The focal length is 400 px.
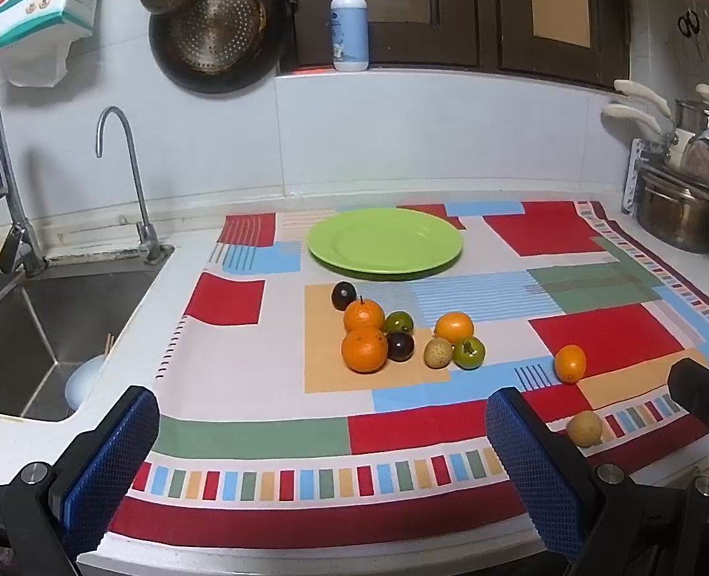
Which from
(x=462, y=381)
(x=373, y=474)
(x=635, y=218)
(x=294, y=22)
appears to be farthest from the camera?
(x=635, y=218)

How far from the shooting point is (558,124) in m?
0.63

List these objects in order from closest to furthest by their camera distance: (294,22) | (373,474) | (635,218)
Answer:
(373,474) < (294,22) < (635,218)

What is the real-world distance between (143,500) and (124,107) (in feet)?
1.99

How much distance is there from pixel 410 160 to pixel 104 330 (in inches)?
24.22

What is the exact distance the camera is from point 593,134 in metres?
0.65

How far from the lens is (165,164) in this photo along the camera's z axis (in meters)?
0.60

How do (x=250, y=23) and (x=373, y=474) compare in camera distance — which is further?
(x=250, y=23)

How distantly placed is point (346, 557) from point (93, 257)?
25.04 inches

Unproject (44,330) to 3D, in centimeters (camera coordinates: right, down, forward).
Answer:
(-59.2, 8.7, 58.9)

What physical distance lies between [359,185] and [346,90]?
165mm

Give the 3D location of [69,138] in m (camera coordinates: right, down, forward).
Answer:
(-0.510, -0.270, 0.543)

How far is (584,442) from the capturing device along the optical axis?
0.25 metres

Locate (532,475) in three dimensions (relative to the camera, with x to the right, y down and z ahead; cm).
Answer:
(4.4, 4.5, 8.1)

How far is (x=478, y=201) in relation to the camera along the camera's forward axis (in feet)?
2.23

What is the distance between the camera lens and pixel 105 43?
0.47 metres

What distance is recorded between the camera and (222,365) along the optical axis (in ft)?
1.15

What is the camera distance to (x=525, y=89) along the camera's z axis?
1.952 feet

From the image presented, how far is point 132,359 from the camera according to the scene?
0.35 metres

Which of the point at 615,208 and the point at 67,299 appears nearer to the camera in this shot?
the point at 67,299

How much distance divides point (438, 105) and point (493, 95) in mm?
105

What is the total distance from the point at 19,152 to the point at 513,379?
88.5 cm

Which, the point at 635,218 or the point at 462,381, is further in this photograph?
the point at 635,218
